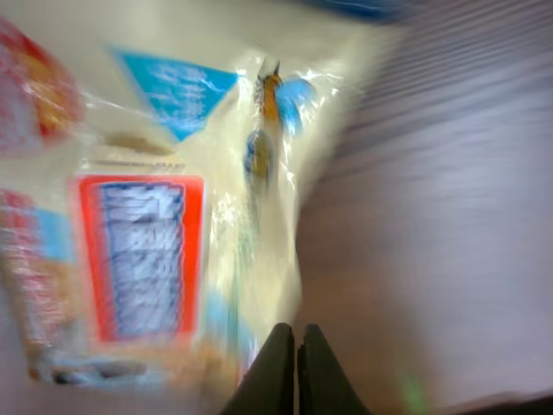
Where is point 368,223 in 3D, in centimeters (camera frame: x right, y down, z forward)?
(4.4, 0.7, 17.7)

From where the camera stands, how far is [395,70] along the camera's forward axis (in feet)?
0.433

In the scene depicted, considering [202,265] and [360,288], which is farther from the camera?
[360,288]

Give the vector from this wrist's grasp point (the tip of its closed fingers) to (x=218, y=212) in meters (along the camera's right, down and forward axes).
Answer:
(-0.028, -0.032, 0.057)

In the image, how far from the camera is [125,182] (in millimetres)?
142

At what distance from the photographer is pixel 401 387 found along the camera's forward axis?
11.28 inches

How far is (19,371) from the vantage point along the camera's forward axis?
9.22 inches

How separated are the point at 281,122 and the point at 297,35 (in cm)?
3.0

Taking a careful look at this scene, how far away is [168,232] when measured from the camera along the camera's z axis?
5.96 inches

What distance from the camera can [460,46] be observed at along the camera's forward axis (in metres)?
0.128

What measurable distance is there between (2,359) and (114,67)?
200 mm

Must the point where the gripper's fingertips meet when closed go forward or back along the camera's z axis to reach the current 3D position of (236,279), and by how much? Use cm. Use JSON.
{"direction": "forward", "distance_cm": 7.3}

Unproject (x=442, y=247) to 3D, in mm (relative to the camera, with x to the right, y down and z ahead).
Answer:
(87, 21, 191)

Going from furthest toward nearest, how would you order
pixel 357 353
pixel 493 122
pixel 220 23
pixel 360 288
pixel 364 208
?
pixel 357 353, pixel 360 288, pixel 364 208, pixel 493 122, pixel 220 23

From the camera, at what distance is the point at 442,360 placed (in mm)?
265

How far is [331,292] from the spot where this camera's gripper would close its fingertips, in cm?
11.6

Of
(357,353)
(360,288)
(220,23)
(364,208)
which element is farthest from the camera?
(357,353)

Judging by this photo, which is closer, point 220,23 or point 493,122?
point 220,23

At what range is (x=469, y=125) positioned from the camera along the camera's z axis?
148mm

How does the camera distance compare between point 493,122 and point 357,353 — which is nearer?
point 493,122

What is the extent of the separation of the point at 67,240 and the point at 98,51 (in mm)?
75

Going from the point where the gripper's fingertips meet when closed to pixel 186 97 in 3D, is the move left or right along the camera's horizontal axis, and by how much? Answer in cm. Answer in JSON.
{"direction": "left", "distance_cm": 3.5}

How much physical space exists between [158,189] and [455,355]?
0.787ft

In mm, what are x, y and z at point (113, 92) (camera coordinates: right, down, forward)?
(-54, -38, 127)

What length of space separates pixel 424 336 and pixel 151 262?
7.25 inches

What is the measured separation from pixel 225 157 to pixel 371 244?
89 mm

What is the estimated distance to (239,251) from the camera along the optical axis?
16.2cm
